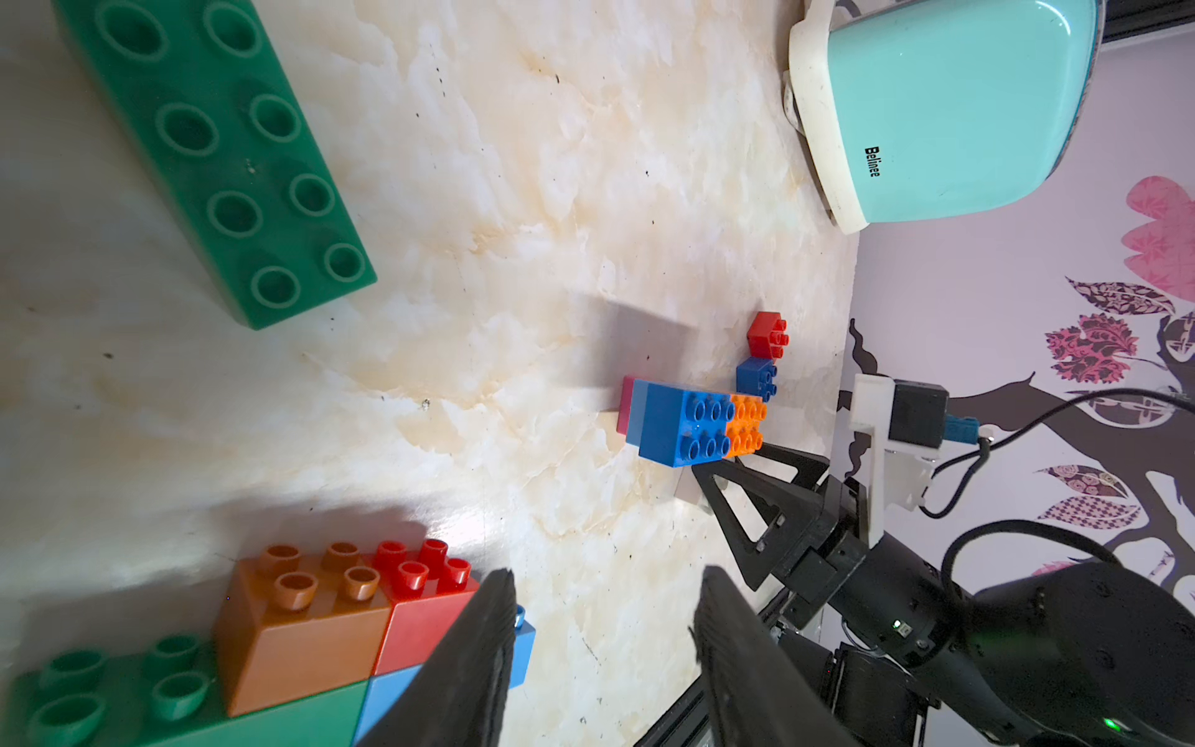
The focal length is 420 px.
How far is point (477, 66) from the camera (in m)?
0.151
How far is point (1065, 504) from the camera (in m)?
0.555
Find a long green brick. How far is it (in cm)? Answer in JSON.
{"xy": [180, 60], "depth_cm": 8.3}
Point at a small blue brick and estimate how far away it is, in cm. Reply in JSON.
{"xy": [686, 416], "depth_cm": 17.9}
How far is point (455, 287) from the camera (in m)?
0.154
